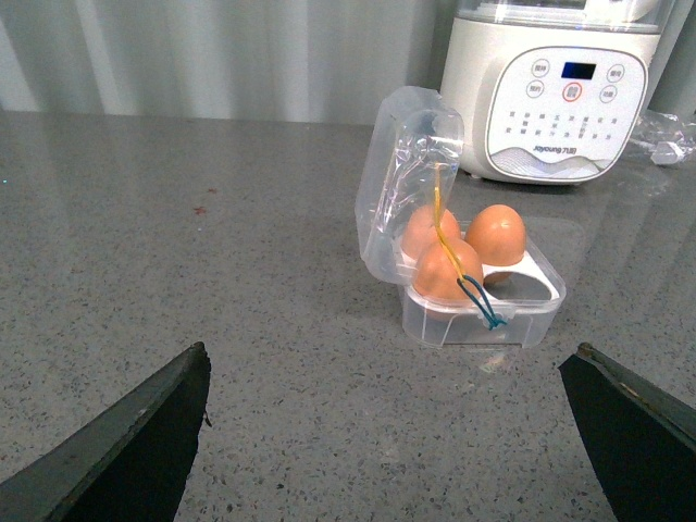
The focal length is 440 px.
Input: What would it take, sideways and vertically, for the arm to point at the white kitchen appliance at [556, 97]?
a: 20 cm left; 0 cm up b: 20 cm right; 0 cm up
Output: b
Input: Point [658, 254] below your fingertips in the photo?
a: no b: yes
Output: a
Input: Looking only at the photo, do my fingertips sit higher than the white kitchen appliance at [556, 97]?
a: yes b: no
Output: b
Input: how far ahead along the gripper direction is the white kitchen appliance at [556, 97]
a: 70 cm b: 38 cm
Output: b
